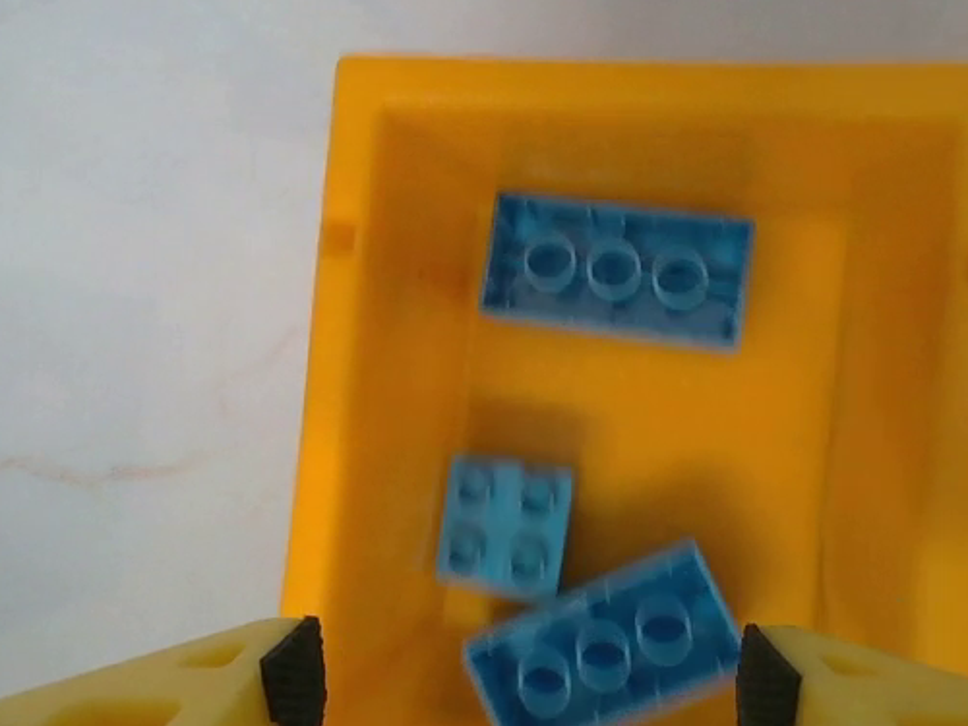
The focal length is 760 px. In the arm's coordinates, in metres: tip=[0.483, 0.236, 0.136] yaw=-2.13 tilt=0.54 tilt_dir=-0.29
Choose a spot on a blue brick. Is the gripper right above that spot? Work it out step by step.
Blue brick: at (630, 645)
Spot straight below the gripper: (597, 533)
Offset right in the image: about 0.010 m
Offset up in the image: about -0.023 m
Image right, in the arm's axes = (cos(yaw), sin(yaw)) = (cos(-2.13), sin(-2.13)) = (-0.531, -0.848)
Image up, in the arm's axes = (-sin(yaw), cos(yaw)) = (0.848, -0.531)
Move = offset right * image right + offset up * image up = 0.010 * (-0.531, -0.848) + (-0.023) * (0.848, -0.531) = (-0.025, 0.004) m
Target = tip + move = (0.483, 0.236) + (-0.025, 0.004) = (0.458, 0.240) m
Length of the move = sqrt((-0.025)^2 + 0.004^2) = 0.025 m
Lined up (within 0.02 m)? 0.025 >= 0.02, so no
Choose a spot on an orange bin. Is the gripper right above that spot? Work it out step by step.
Orange bin: at (827, 453)
Spot straight below the gripper: (597, 533)
Offset right in the image: about 0.059 m
Offset up in the image: about 0.023 m
Image right, in the arm's axes = (cos(yaw), sin(yaw)) = (cos(-2.13), sin(-2.13)) = (-0.531, -0.848)
Image up, in the arm's axes = (-sin(yaw), cos(yaw)) = (0.848, -0.531)
Move = offset right * image right + offset up * image up = 0.059 * (-0.531, -0.848) + 0.023 * (0.848, -0.531) = (-0.012, -0.062) m
Target = tip + move = (0.483, 0.236) + (-0.012, -0.062) = (0.471, 0.174) m
Length of the move = sqrt((-0.012)^2 + (-0.062)^2) = 0.063 m
Lined up (within 0.02 m)? 0.063 >= 0.02, so no
